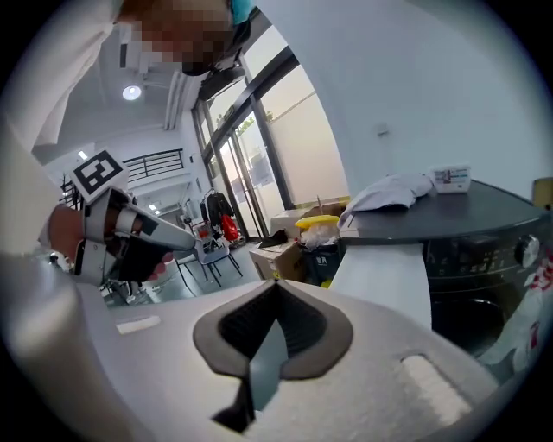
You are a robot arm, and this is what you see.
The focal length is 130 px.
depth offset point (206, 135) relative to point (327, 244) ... 213 cm
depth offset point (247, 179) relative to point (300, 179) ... 65 cm
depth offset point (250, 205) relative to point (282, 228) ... 103 cm
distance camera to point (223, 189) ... 310 cm
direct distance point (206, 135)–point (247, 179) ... 225 cm
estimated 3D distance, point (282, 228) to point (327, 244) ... 62 cm
